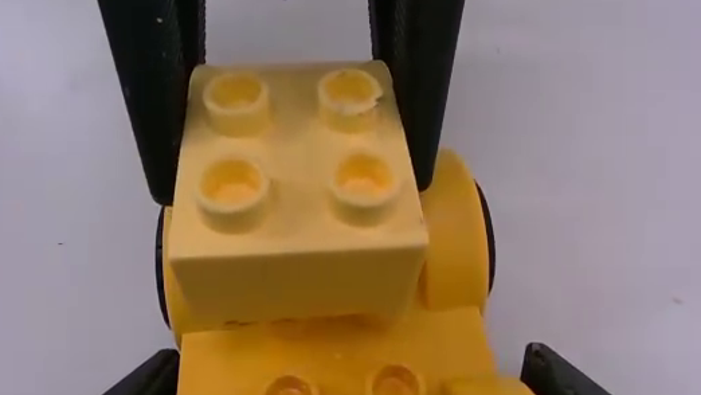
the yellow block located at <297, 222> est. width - 32 millimetres
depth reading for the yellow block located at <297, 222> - 69 millimetres
